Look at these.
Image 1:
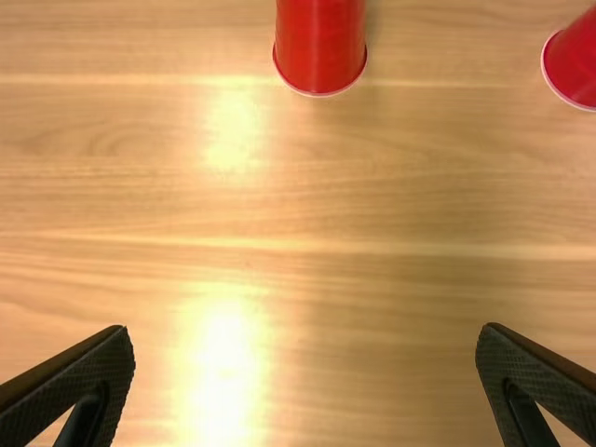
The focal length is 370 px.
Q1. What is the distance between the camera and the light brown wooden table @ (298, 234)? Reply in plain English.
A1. Judging by eye, the light brown wooden table @ (298, 234) is 32.6 cm from the camera.

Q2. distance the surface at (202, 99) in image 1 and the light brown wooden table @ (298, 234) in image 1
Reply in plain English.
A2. The distance from the surface at (202, 99) in image 1 to the light brown wooden table @ (298, 234) in image 1 is 16.5 cm.

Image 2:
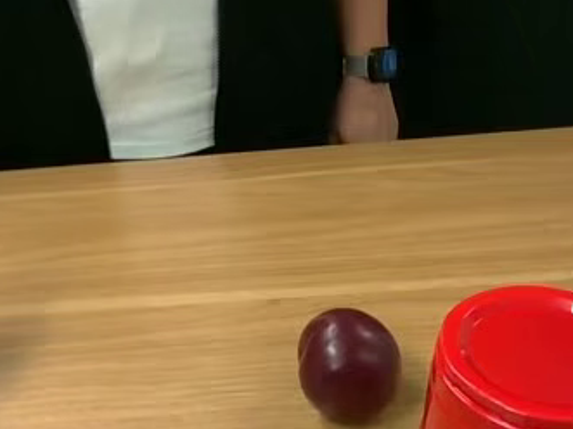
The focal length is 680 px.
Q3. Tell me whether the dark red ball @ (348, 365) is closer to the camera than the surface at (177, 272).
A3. yes

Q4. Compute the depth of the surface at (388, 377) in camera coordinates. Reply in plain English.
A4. The surface at (388, 377) appears at a camera distance of 33.0 cm.

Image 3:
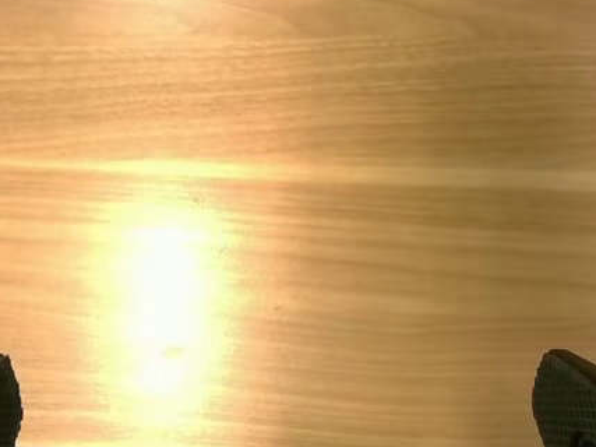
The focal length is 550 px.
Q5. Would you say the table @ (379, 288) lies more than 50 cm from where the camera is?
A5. no

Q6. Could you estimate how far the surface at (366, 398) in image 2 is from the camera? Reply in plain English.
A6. Relative to the camera, the surface at (366, 398) in image 2 sits at a depth of 32.6 cm.

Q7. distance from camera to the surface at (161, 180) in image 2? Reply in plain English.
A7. Measured from the camera, the surface at (161, 180) in image 2 is 60.8 cm away.

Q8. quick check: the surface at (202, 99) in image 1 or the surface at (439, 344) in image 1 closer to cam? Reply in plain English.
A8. The surface at (202, 99) in image 1 and the surface at (439, 344) in image 1 differ in depth, and the closer of them is the surface at (439, 344) in image 1.

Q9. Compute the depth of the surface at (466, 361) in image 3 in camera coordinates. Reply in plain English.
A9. Measured from the camera, the surface at (466, 361) in image 3 is 33.3 cm away.

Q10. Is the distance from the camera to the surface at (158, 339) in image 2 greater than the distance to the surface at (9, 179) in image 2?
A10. no

